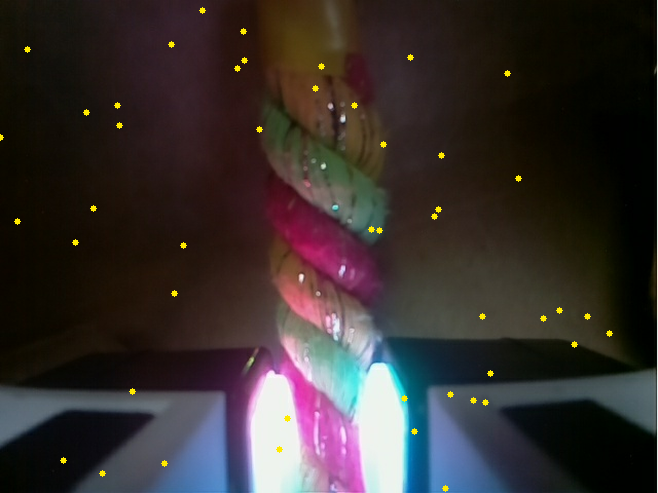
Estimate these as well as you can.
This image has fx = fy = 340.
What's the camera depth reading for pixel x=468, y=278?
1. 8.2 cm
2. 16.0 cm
1

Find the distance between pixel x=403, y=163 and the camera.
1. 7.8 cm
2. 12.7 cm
1

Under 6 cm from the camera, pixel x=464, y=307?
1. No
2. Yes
1

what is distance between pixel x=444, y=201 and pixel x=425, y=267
1.7 cm

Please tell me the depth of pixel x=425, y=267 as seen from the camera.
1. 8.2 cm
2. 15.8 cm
1

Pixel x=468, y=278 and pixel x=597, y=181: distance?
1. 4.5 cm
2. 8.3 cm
1

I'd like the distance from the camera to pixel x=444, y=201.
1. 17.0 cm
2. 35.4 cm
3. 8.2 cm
3

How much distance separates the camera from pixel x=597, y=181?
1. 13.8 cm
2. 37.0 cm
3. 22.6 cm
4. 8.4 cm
4

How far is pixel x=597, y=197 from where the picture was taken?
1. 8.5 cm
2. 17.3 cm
1

